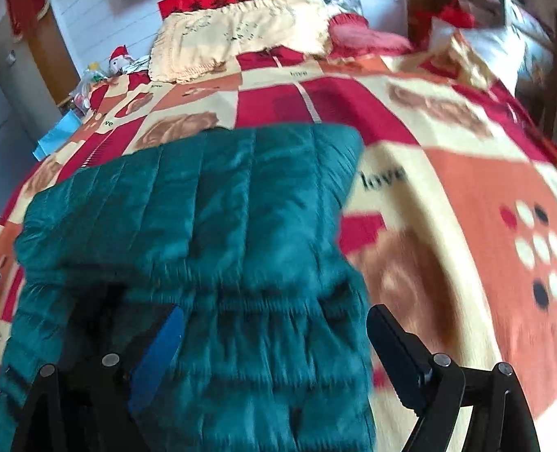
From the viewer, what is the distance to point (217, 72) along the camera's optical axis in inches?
32.40

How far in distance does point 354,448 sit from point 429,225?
20.0 centimetres

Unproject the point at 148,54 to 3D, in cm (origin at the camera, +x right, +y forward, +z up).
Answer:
(-59.4, 85.7, 81.2)

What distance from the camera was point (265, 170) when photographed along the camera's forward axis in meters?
0.202

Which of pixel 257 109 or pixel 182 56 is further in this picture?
pixel 182 56

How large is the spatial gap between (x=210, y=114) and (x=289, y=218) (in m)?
0.392

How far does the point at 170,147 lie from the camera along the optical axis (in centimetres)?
24.1

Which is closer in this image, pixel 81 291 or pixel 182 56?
pixel 81 291

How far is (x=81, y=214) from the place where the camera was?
0.204m

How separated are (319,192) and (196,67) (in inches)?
37.74

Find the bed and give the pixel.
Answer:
[494,214]

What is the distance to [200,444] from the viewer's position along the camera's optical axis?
110mm

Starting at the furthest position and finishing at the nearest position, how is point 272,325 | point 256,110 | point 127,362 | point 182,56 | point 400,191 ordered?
point 182,56
point 256,110
point 400,191
point 272,325
point 127,362

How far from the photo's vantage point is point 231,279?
0.525 ft

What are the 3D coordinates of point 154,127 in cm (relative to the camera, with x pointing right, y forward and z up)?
(-27.9, 49.1, 22.7)

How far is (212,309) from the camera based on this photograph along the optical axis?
0.575ft

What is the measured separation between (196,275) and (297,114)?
13.42 inches

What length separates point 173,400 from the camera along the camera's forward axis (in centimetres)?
13.2
